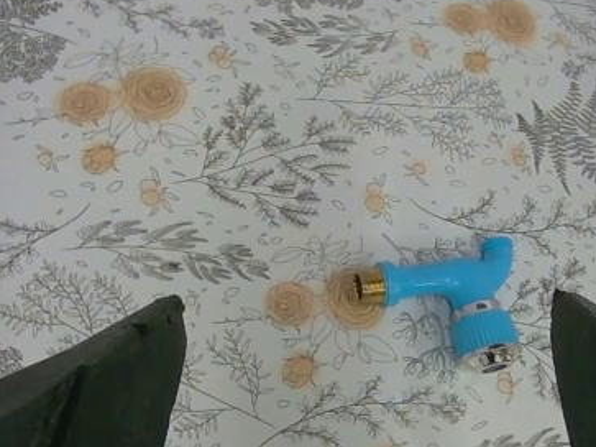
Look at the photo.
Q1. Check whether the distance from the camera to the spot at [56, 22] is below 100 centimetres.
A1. yes

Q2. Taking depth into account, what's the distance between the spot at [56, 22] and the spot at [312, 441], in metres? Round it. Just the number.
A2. 0.30

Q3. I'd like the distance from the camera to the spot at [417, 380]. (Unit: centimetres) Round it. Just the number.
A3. 38

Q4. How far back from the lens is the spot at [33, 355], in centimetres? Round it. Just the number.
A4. 35

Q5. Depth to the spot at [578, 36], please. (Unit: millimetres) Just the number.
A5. 499

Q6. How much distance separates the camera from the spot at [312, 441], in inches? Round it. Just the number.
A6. 14

